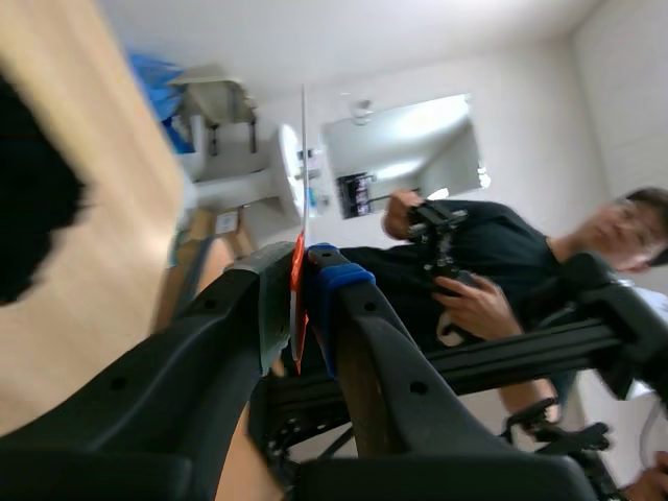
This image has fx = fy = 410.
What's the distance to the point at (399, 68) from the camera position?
Its depth is about 2.264 metres.
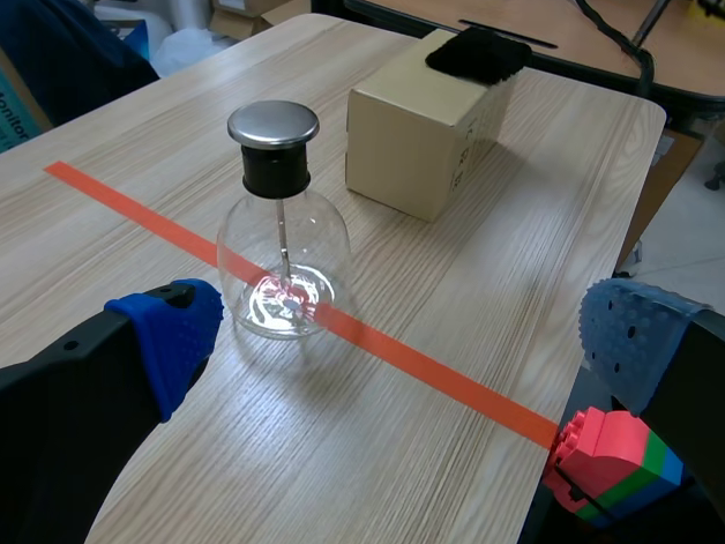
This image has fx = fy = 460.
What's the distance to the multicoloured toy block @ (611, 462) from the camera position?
Its depth is about 0.253 metres.
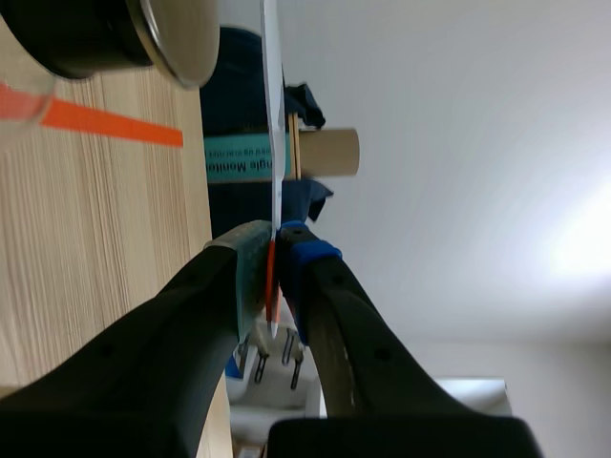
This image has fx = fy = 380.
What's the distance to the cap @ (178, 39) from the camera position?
Its depth is about 0.094 metres.
